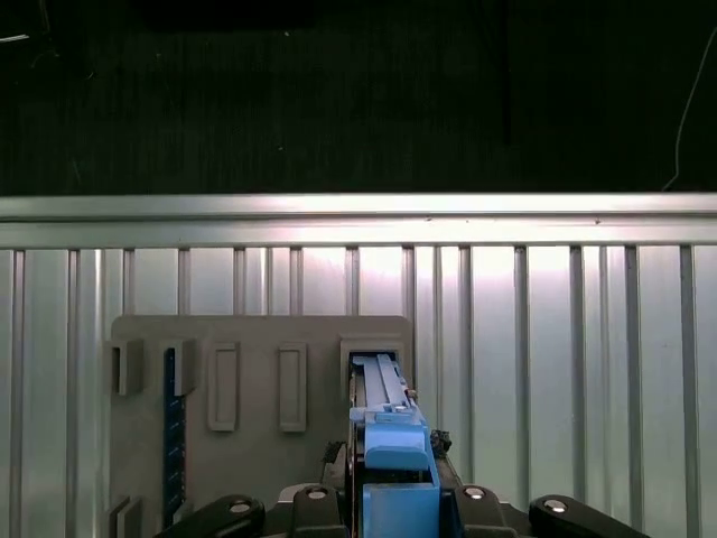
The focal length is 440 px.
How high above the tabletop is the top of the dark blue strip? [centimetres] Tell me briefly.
Its top is 2.9 cm up.

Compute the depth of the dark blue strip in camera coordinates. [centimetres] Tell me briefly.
Around 28.7 cm.

